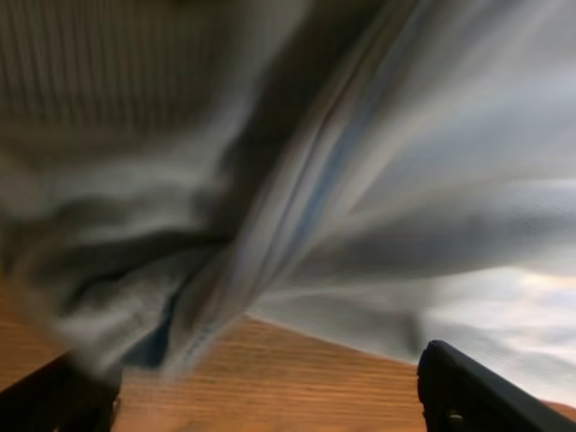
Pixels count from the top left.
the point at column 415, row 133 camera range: 7.6 cm
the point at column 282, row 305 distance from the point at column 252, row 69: 5.8 cm
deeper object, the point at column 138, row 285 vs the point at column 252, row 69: the point at column 138, row 285
